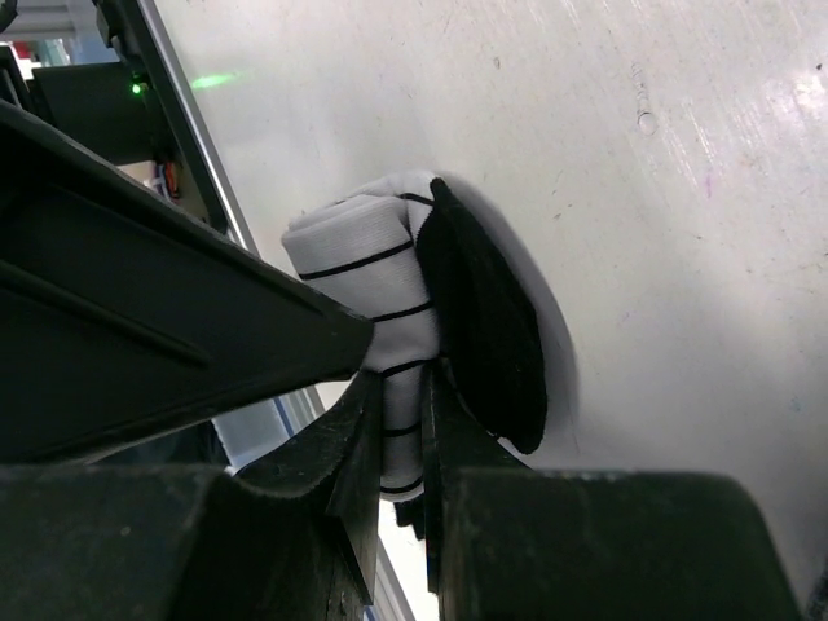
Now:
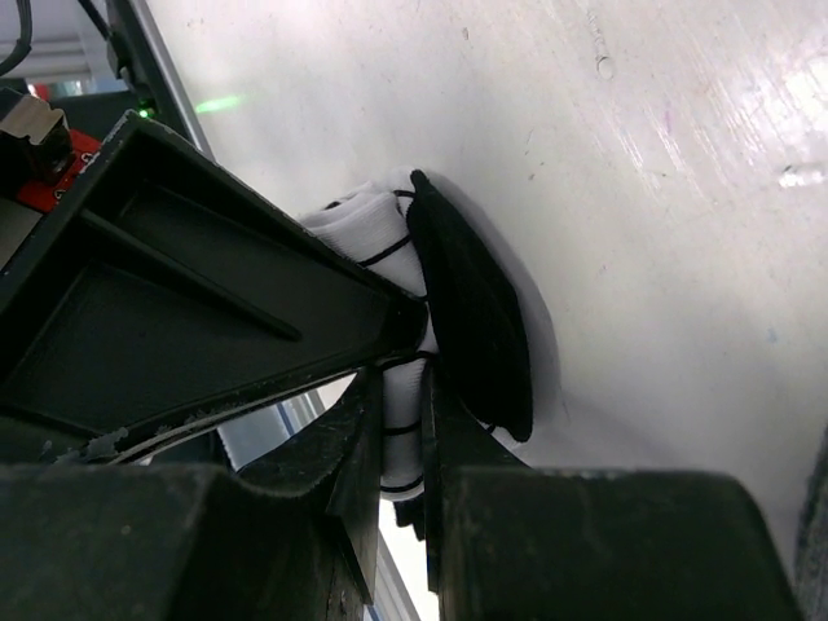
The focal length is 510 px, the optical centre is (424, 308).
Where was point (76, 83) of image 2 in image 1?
[59, 41]
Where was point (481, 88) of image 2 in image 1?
[510, 120]
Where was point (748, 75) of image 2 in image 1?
[799, 157]
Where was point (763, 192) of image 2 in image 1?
[802, 270]
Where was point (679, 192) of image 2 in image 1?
[713, 256]
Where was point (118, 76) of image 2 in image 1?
[108, 45]
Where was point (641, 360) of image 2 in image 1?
[657, 406]
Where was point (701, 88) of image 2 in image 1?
[747, 161]
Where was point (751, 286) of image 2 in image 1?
[778, 357]
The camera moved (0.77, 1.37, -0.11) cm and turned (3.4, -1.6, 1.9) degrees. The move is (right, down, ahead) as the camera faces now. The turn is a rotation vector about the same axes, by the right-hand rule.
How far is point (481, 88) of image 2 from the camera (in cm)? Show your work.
Same point in image 1: (510, 120)
Lens distortion: small
Corrected for the turn = (510, 120) rotated by (-3.4, 1.6, -1.9) degrees = (517, 150)
Shift in y = 150 − 88 = 62 px
Pixels from centre = 150 − 308 = -158 px
Depth = (focal length × move down − pixels from centre × move ahead) / shift = (510 × 1.37 − (-158) × (-0.11)) / 62 = (698.7 − 17.38) / 62 = 681.32 / 62 = 11.0 cm
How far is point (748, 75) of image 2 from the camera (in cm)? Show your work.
Same point in image 1: (799, 157)
Lens distortion: small
Corrected for the turn = (799, 157) rotated by (-3.4, 1.6, -1.9) degrees = (810, 174)
Shift in y = 174 − 75 = 99 px
Pixels from centre = 174 − 308 = -134 px
Depth = (focal length × move down − pixels from centre × move ahead) / shift = (510 × 1.37 − (-134) × (-0.11)) / 99 = (698.7 − 14.74) / 99 = 683.96 / 99 = 6.9 cm
